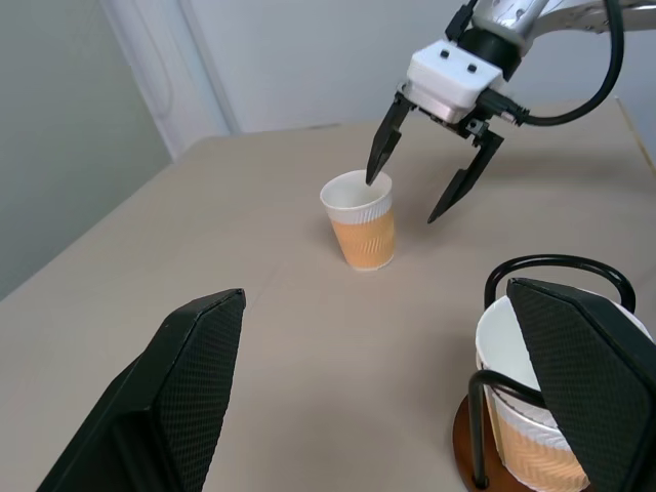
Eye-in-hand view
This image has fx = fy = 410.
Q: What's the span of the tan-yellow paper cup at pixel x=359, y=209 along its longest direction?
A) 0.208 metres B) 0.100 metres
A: B
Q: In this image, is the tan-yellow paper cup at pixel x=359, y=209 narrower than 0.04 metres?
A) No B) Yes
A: A
